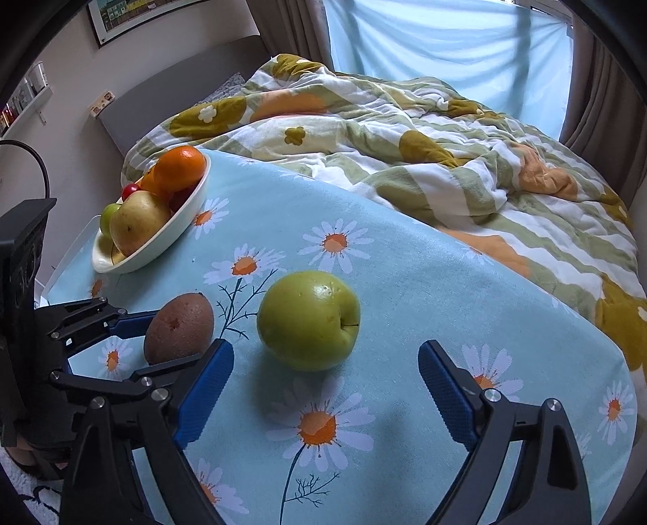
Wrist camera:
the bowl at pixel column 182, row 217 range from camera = 21.0 cm
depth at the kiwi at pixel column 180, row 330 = 13.7 cm
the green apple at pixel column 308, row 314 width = 5.4 cm
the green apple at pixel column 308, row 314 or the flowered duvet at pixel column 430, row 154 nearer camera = the green apple
